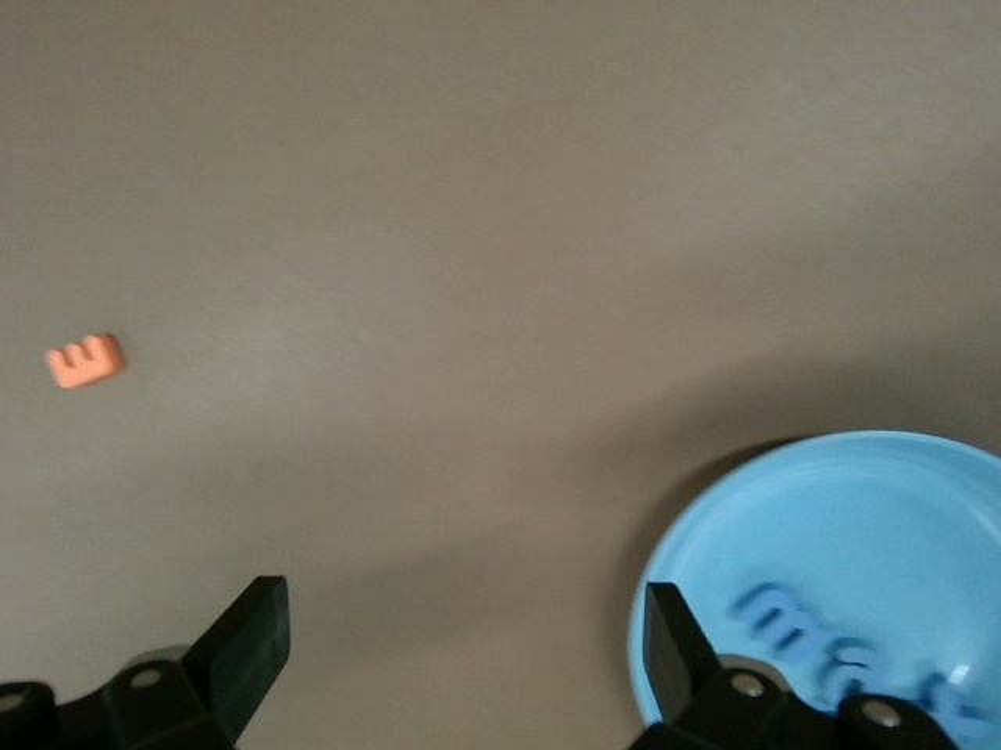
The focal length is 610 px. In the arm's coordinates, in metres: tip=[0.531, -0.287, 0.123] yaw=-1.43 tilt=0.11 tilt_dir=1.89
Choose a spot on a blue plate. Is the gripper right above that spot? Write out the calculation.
Blue plate: at (839, 561)
Spot straight below the gripper: (514, 481)
Error right in the image ~ 0.149 m
Error up in the image ~ -0.036 m
Image right, in the arm's axes = (cos(yaw), sin(yaw)) = (cos(-1.43), sin(-1.43)) = (0.140, -0.990)
Image up, in the arm's axes = (-sin(yaw), cos(yaw)) = (0.990, 0.140)
Move = error right * image right + error up * image up = 0.149 * (0.140, -0.990) + (-0.036) * (0.990, 0.140) = (-0.015, -0.153) m
Goal = tip + move = (0.531, -0.287) + (-0.015, -0.153) = (0.516, -0.440) m
Distance to move = sqrt((-0.015)**2 + (-0.153)**2) = 0.154 m
Lined up (within 0.02 m)? 0.154 >= 0.02, so no
